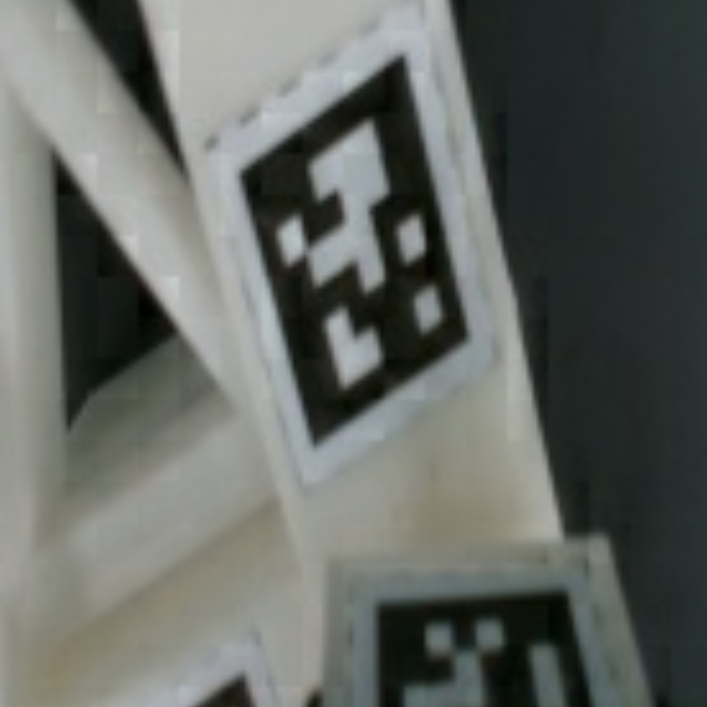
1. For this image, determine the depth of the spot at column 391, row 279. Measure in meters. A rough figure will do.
0.09 meters
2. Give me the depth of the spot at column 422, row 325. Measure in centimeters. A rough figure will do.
9 centimeters
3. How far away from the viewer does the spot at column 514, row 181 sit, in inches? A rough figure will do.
7 inches
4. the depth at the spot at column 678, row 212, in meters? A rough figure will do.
0.19 meters
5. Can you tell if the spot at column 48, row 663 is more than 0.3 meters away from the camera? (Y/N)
N
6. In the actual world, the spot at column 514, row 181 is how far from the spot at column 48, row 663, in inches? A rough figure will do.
5 inches
